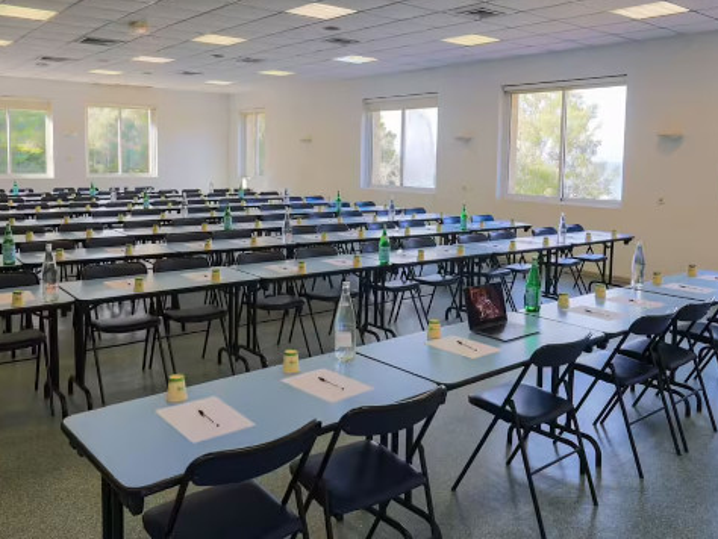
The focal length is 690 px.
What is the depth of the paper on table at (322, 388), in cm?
273.4
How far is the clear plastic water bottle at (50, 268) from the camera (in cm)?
426.6
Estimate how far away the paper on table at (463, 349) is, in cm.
329.5
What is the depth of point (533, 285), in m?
4.016
